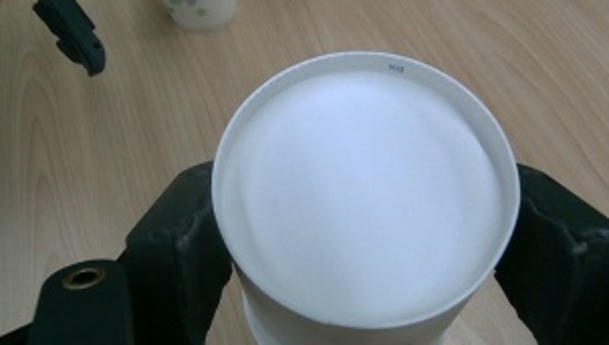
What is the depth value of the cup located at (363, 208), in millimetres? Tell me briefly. It's about 80 millimeters away.
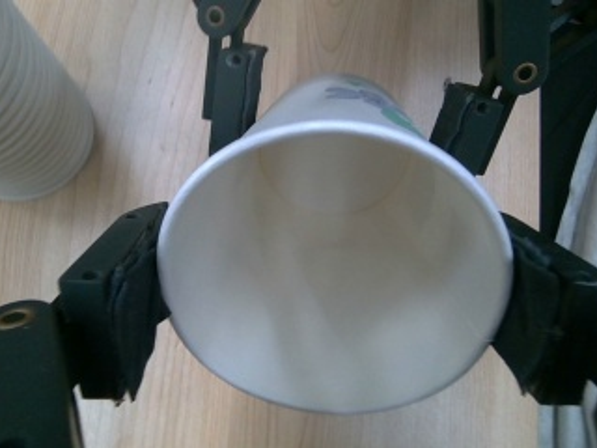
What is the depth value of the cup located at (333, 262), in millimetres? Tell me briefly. It's about 135 millimeters away.
